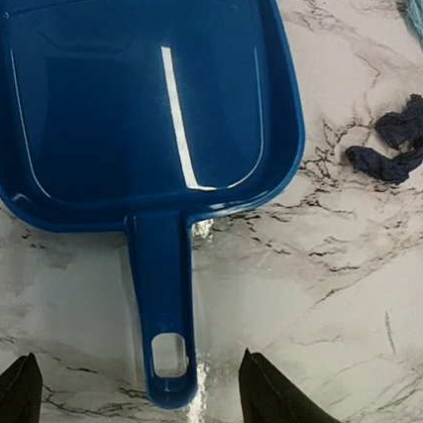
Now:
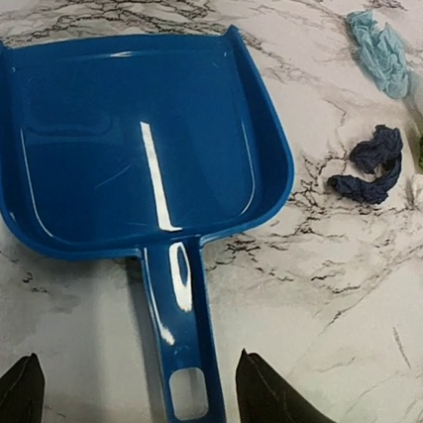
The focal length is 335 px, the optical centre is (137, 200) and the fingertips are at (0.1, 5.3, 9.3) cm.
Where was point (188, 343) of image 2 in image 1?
[171, 311]
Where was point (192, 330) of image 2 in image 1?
[176, 300]
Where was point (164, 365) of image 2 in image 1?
[148, 328]
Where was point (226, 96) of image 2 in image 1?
[243, 44]
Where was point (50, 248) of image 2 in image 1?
[40, 218]
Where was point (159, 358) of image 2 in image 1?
[143, 322]
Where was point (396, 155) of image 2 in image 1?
out of view
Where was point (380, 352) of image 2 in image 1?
[367, 334]
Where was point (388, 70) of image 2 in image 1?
out of view
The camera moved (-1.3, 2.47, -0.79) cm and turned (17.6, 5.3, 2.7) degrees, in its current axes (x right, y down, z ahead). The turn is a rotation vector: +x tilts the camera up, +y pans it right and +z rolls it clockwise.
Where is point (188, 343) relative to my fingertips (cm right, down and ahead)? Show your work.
In image 1: (171, 311)
Lens distortion: noticeable, but triangulation still works here
Corrected for the turn = (171, 311) rotated by (-17.6, -5.3, -2.7) degrees = (152, 440)
Parallax in y = 440 - 343 = 97 px
Pixels from centre = 440 - 200 = 240 px
Depth = (focal length * move down - pixels from centre * move ahead) / parallax = (335 * 2.47 - 240 * (-0.79)) / 97 = (827.45 - (-189.6)) / 97 = 1017.05 / 97 = 10.5 cm
Right of the camera ≈ 1.7 cm
Down from the camera ≈ 4.8 cm
Offset = (right, down, depth) - fingertips = (1.7, 4.8, 10.5) - (0.1, 5.3, 9.3) = (1.6, -0.5, 1.2) cm
If I closed now, would that point be between the fingertips? maybe
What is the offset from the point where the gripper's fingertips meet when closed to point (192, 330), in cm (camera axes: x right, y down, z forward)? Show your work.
In image 1: (176, 300)
Lens distortion: noticeable, but triangulation still works here
Corrected for the turn = (176, 300) rotated by (-17.6, -5.3, -2.7) degrees = (156, 425)
Parallax in y = 425 - 330 = 95 px
Pixels from centre = 425 - 200 = 225 px
Depth = (focal length * move down - pixels from centre * move ahead) / parallax = (335 * 2.47 - 225 * (-0.79)) / 95 = (827.45 - (-177.75)) / 95 = 1005.2 / 95 = 10.6 cm
Right of the camera ≈ 1.9 cm
Down from the camera ≈ 4.3 cm
Offset = (right, down, depth) - fingertips = (1.9, 4.3, 10.6) - (0.1, 5.3, 9.3) = (1.8, -1.0, 1.3) cm
If I closed now, would that point be between the fingertips? no
